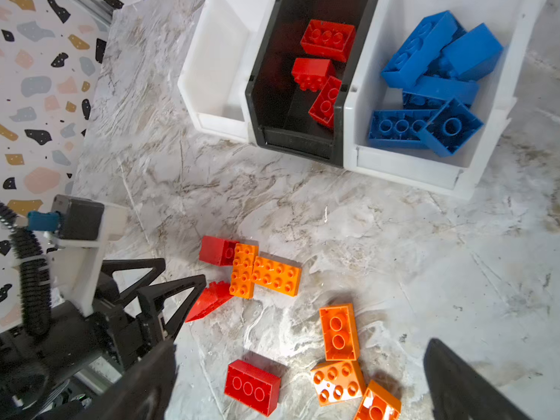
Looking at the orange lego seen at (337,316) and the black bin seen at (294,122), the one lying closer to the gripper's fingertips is the orange lego.
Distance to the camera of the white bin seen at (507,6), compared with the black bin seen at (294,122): closer.
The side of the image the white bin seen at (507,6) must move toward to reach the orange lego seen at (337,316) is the left.
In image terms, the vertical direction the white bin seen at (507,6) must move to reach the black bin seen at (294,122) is down.
